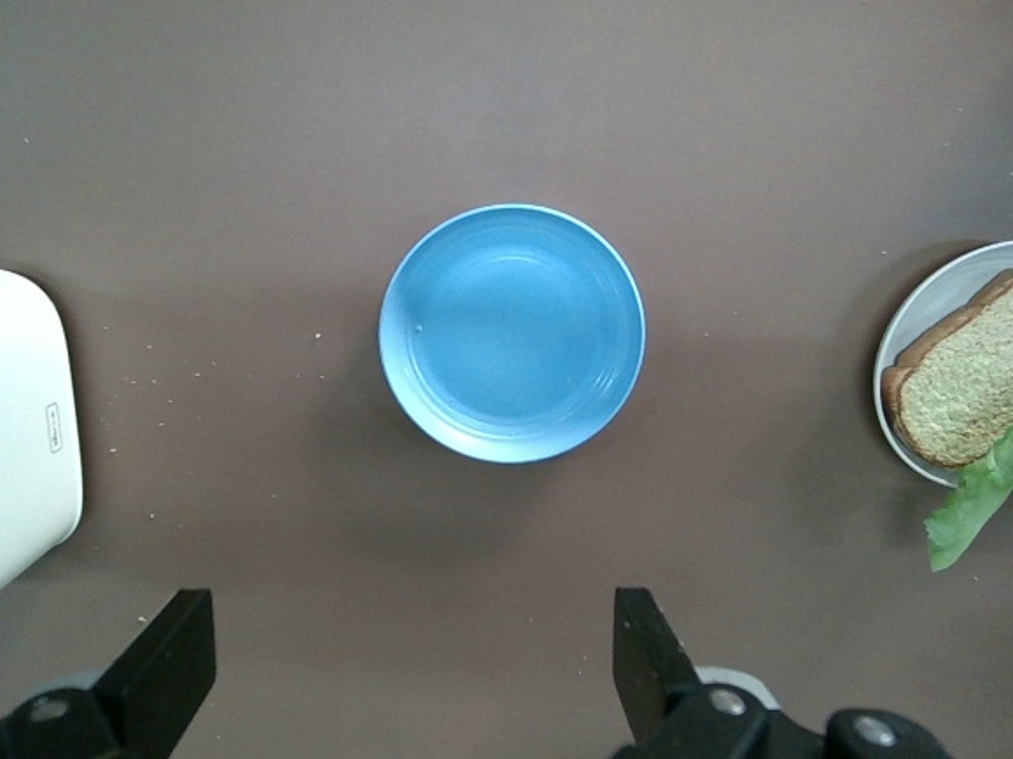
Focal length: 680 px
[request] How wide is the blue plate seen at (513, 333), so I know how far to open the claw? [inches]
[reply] 7.8in
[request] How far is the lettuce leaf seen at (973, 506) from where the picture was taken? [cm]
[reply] 50.9cm
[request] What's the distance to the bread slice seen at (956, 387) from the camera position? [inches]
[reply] 20.2in
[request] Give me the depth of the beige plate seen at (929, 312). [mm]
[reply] 518mm
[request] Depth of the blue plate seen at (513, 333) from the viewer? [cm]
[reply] 52.7cm
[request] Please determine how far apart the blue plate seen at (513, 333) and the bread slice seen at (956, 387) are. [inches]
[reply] 13.4in
